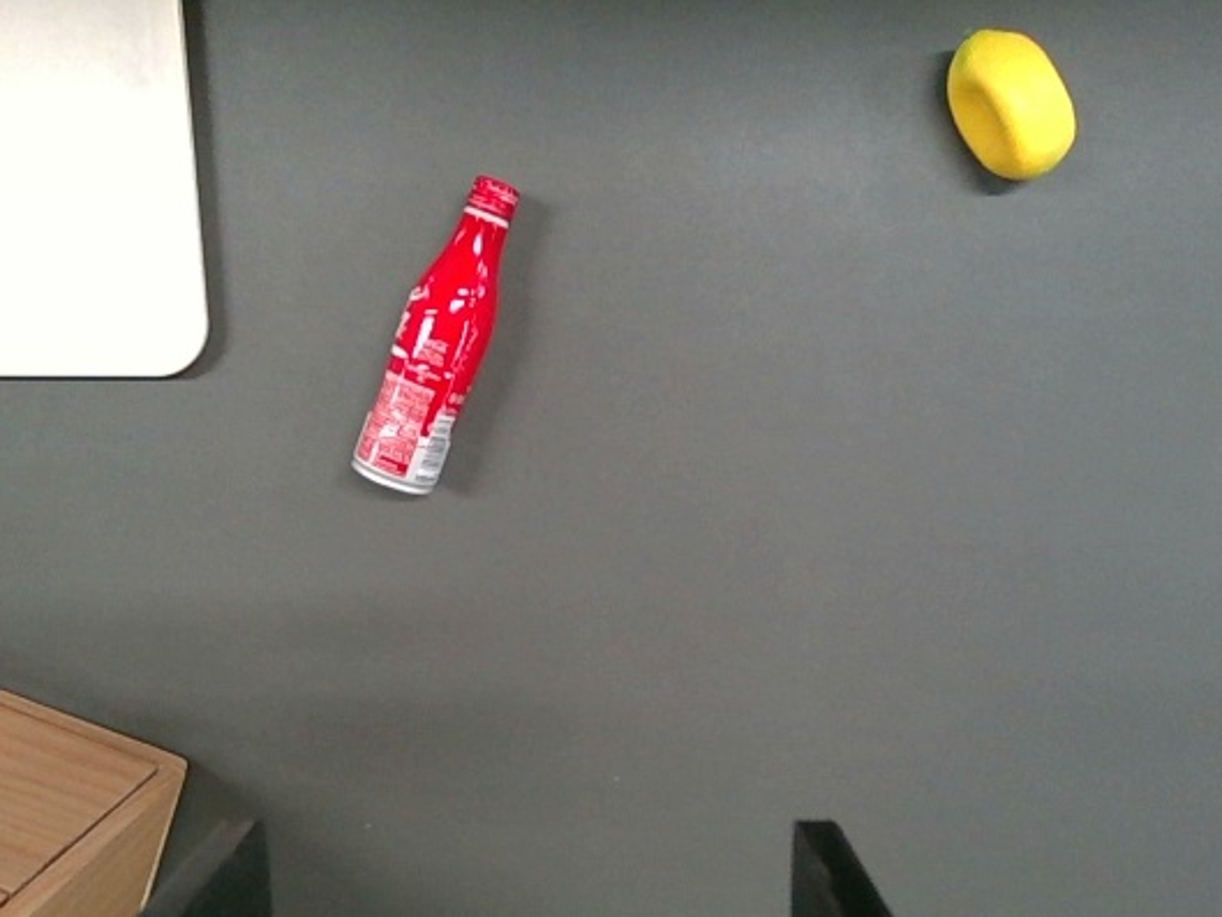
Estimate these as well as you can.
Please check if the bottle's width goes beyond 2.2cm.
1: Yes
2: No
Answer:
1: Yes
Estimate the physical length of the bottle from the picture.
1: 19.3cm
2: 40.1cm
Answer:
1: 19.3cm
